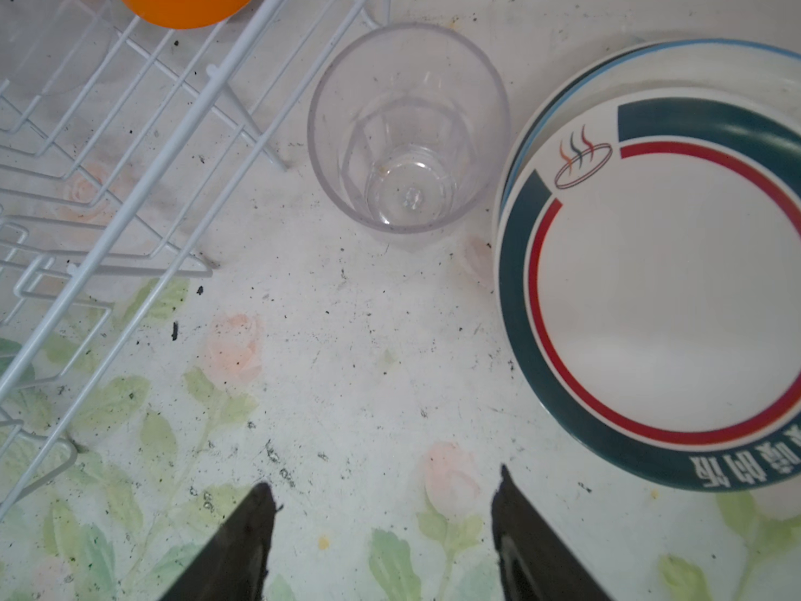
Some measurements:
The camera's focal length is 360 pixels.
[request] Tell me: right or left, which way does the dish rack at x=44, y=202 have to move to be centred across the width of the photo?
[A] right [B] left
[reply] A
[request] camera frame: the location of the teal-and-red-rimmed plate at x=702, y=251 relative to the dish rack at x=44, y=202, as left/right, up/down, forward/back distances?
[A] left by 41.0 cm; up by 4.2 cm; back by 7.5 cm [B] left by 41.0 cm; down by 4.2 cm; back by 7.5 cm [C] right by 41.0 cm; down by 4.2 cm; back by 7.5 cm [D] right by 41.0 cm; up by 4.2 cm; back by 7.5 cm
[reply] C
